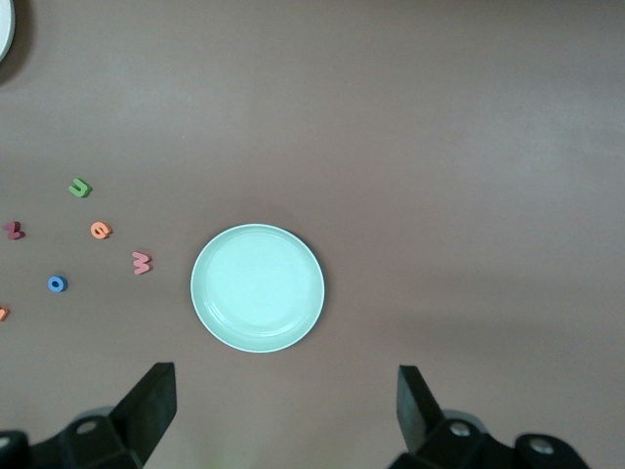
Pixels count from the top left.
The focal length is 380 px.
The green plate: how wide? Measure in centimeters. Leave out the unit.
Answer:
20.0
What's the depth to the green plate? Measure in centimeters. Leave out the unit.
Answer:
58.1
